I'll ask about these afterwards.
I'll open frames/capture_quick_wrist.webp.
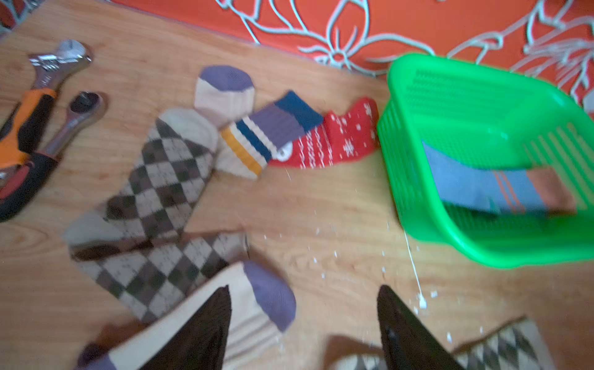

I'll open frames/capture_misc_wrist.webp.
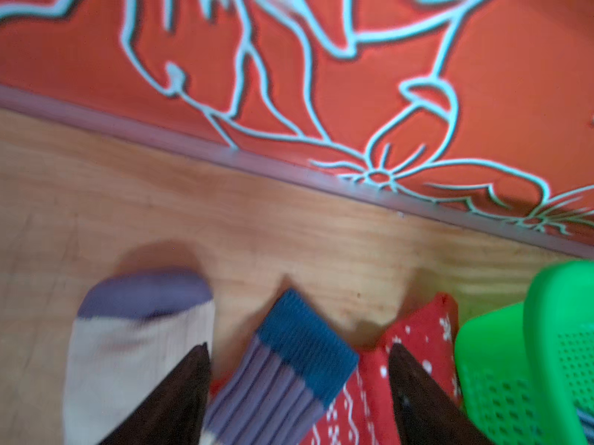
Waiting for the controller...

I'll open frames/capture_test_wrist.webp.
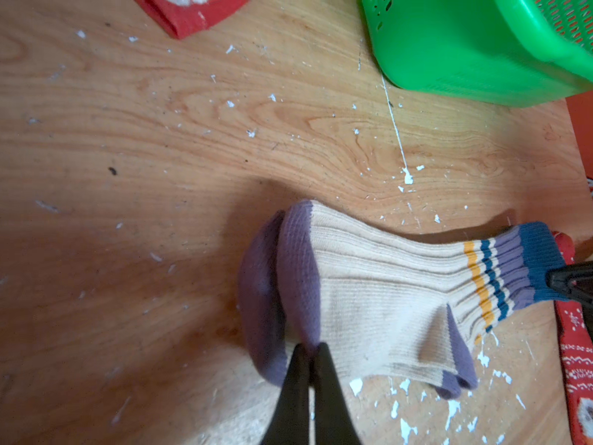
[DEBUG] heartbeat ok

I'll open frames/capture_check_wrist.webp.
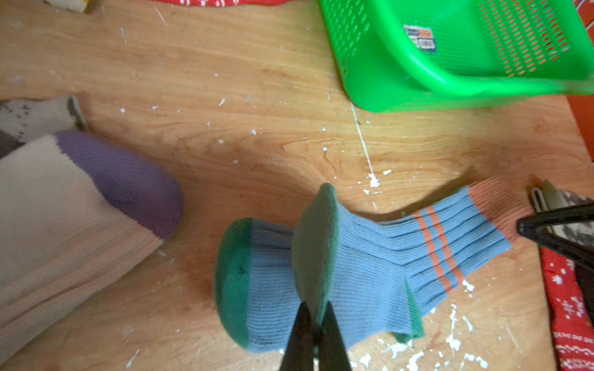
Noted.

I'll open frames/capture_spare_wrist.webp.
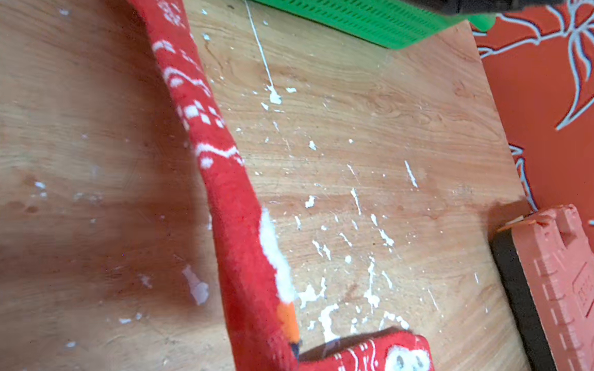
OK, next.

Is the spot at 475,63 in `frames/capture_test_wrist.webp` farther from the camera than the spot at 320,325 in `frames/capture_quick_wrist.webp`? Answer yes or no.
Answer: No.
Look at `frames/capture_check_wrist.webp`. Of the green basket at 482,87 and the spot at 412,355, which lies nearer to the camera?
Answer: The green basket at 482,87.
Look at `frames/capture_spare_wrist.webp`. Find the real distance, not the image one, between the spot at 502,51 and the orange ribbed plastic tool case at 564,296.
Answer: 49.2 centimetres.
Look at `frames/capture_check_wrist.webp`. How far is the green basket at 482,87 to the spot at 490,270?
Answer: 20.1 centimetres.
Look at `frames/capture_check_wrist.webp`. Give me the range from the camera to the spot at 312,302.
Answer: 8.4 centimetres.
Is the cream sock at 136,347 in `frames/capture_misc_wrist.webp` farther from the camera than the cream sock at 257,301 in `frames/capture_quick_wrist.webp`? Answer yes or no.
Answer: No.
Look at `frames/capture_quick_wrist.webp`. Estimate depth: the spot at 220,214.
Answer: 23.9 centimetres.
